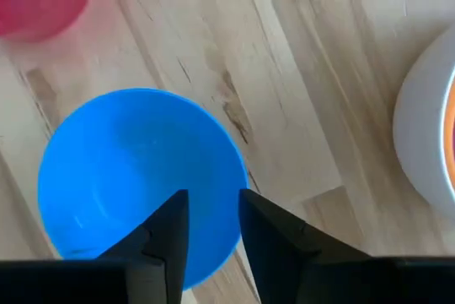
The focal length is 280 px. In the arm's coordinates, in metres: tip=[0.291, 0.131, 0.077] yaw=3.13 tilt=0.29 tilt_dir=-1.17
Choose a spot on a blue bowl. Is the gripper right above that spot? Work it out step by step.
Blue bowl: pixel (140, 146)
Going straight down, the gripper lands at: (221, 173)
Gap right in the picture: about -0.056 m
Gap up in the picture: about 0.015 m
Picture right, in the arm's axes = (cos(yaw), sin(yaw)) = (cos(3.13), sin(3.13)) = (-1.000, 0.012)
Picture up, in the arm's axes = (-sin(yaw), cos(yaw)) = (-0.012, -1.000)
Move = gap right * picture right + gap up * picture up = -0.056 * (-1.000, 0.012) + 0.015 * (-0.012, -1.000) = (0.056, -0.016) m
New position = tip + move = (0.291, 0.131) + (0.056, -0.016) = (0.347, 0.115) m
Distance to move = sqrt(0.056^2 + (-0.016)^2) = 0.058 m
Lined up (within 0.02 m)? 0.058 >= 0.02, so no
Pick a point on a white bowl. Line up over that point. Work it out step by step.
White bowl: pixel (425, 112)
Going straight down, the gripper lands at: (221, 173)
Gap right in the picture: about 0.107 m
Gap up in the picture: about 0.037 m
Picture right, in the arm's axes = (cos(yaw), sin(yaw)) = (cos(3.13), sin(3.13)) = (-1.000, 0.012)
Picture up, in the arm's axes = (-sin(yaw), cos(yaw)) = (-0.012, -1.000)
Move = gap right * picture right + gap up * picture up = 0.107 * (-1.000, 0.012) + 0.037 * (-0.012, -1.000) = (-0.107, -0.036) m
New position = tip + move = (0.291, 0.131) + (-0.107, -0.036) = (0.184, 0.095) m
Distance to move = sqrt((-0.107)^2 + (-0.036)^2) = 0.113 m
Already lined up (within 0.02 m)? 0.113 >= 0.02, so no
